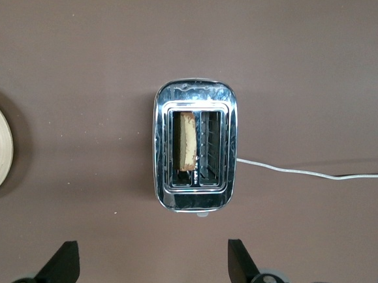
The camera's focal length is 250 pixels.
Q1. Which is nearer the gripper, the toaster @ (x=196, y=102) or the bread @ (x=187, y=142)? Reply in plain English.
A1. Closest is the bread.

